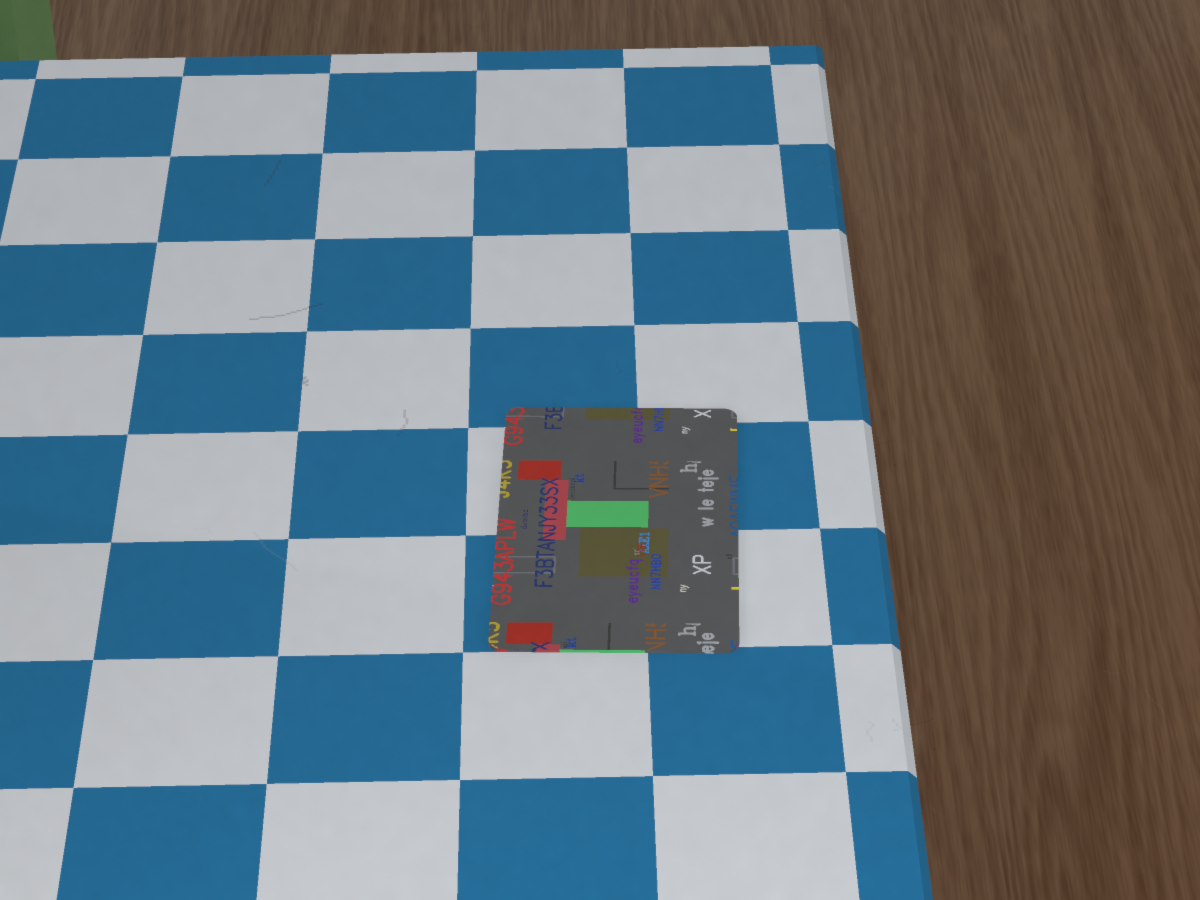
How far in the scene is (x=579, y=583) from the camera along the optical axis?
0.747 metres

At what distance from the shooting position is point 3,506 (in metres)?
0.772

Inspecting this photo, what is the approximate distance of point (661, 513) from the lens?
2.513 ft

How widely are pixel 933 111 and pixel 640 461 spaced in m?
1.900

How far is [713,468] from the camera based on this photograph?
0.779 meters

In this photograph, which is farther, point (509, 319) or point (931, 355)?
point (931, 355)

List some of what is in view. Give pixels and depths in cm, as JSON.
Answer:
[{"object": "card", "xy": [617, 532], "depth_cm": 76.1}]

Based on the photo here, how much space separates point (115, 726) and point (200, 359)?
5.12 inches

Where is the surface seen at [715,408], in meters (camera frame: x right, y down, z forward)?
(0.027, -0.010, 0.797)

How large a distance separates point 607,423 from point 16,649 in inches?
5.86

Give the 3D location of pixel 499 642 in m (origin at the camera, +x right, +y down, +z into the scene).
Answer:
(-0.022, 0.041, 0.732)

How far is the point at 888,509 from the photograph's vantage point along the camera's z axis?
2.258 meters

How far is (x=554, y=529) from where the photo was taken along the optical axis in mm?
762

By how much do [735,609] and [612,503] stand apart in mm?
46

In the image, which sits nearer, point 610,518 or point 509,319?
point 610,518

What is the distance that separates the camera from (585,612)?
739 millimetres

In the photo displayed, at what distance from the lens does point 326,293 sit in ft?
2.746

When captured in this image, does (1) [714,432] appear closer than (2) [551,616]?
No
